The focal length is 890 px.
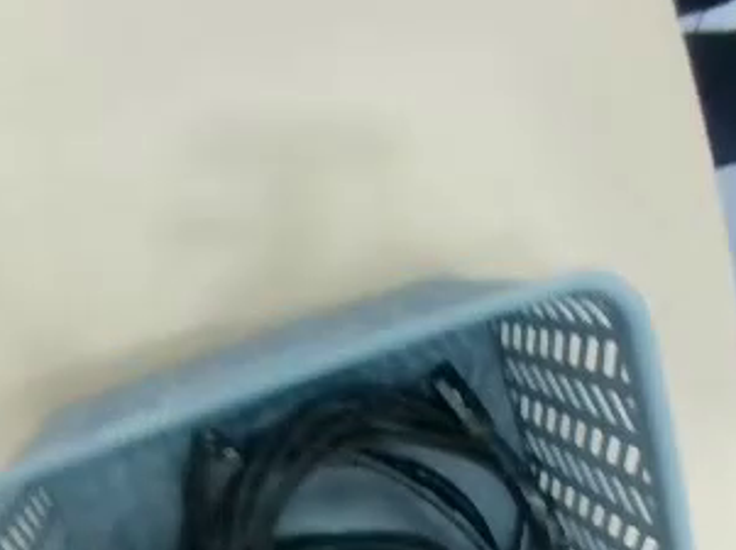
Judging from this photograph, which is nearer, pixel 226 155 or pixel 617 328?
pixel 617 328

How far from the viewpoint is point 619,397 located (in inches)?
11.27

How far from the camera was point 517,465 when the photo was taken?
0.368m

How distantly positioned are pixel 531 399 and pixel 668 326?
0.297 feet

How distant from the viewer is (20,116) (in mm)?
335

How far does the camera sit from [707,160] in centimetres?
40.3

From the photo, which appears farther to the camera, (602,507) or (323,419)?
(323,419)

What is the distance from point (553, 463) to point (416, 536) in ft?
0.215

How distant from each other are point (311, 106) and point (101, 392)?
145mm

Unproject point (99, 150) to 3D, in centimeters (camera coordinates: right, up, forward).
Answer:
(-10.7, 5.2, 34.3)

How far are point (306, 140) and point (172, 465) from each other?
0.474ft

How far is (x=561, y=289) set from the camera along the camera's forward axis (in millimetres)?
255

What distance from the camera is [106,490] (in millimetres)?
349

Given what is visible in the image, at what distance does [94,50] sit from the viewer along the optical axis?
340mm

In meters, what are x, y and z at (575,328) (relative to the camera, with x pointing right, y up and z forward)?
(0.072, -0.018, 0.304)

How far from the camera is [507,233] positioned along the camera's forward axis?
0.383m

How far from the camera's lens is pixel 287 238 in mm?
363

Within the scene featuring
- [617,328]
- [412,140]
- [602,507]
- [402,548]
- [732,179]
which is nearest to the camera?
[617,328]

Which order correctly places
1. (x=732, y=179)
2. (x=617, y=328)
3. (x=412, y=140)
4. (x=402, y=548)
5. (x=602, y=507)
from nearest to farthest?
(x=617, y=328) < (x=602, y=507) < (x=402, y=548) < (x=412, y=140) < (x=732, y=179)

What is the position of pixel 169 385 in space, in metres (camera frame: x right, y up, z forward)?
(-0.069, -0.038, 0.303)

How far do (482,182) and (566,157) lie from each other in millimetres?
41

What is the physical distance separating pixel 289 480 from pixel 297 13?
189mm

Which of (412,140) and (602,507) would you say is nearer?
(602,507)
